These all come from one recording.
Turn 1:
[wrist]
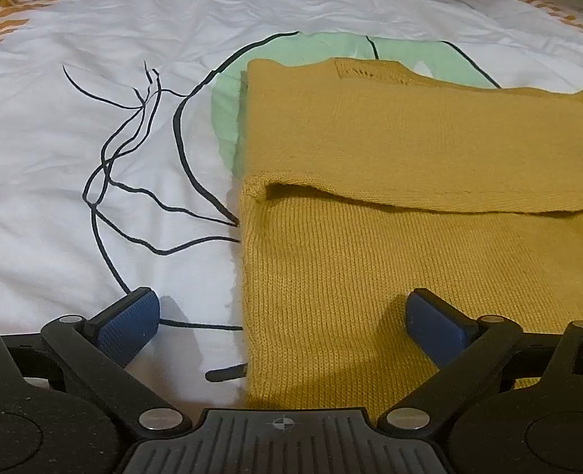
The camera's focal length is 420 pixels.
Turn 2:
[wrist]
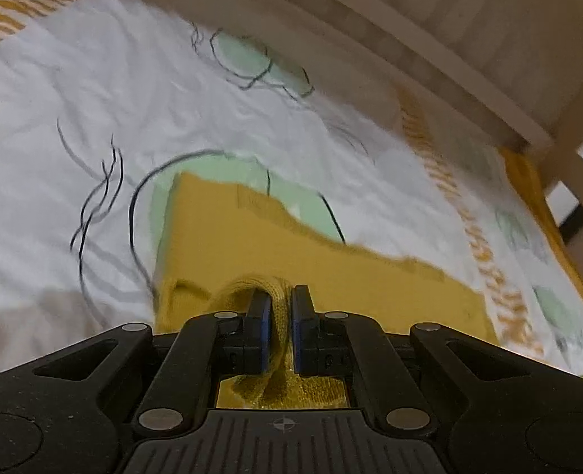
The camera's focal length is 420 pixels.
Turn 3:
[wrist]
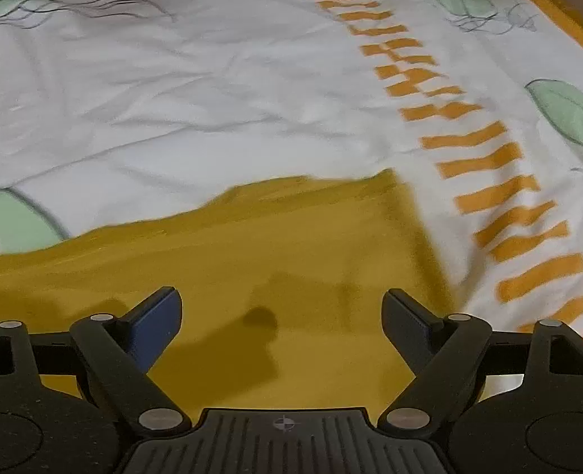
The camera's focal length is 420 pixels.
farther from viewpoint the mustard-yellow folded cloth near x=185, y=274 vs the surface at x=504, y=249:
the surface at x=504, y=249
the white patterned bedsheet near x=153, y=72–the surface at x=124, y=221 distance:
145mm
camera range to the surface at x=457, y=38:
397mm
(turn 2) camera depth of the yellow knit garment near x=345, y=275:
391mm
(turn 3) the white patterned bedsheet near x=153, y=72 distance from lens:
304mm
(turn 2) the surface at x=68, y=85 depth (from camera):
366mm
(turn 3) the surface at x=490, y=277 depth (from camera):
240mm
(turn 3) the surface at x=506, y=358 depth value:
90mm
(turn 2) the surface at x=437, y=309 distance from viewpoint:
433mm
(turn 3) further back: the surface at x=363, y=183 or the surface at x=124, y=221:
the surface at x=363, y=183
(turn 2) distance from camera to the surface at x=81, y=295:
231mm
